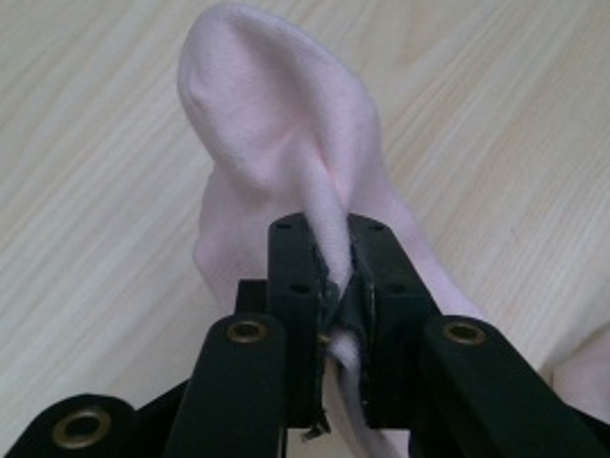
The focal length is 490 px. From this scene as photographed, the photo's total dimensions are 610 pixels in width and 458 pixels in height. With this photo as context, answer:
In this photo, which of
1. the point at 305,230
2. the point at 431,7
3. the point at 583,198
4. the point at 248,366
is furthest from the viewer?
the point at 431,7

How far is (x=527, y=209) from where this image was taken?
206 millimetres

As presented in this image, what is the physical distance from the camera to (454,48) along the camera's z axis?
230mm

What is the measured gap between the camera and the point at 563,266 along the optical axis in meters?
0.200

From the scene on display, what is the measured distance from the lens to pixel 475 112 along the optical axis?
0.220 m

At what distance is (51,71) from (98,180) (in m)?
0.060

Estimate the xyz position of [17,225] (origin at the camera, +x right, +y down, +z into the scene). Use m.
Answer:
(-0.116, -0.001, 0.193)

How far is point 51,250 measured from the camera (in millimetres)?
191

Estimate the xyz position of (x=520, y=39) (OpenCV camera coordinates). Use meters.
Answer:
(0.100, -0.088, 0.233)

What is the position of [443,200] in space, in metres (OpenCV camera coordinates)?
(0.057, -0.012, 0.206)

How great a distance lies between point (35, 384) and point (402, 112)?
0.183 meters

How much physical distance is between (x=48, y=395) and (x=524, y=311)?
0.595 ft

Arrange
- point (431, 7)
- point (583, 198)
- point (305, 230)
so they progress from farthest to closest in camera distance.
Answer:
point (431, 7) → point (583, 198) → point (305, 230)

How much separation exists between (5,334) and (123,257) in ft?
0.169

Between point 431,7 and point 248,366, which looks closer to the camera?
point 248,366

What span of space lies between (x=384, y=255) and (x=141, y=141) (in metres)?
0.150

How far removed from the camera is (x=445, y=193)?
207 mm

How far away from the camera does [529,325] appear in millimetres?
192

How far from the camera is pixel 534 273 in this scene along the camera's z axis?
0.650ft

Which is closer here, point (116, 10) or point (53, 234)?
point (53, 234)

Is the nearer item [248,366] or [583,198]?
[248,366]

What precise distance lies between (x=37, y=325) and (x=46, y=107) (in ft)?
0.311

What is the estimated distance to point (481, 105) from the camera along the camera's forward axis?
0.724 feet
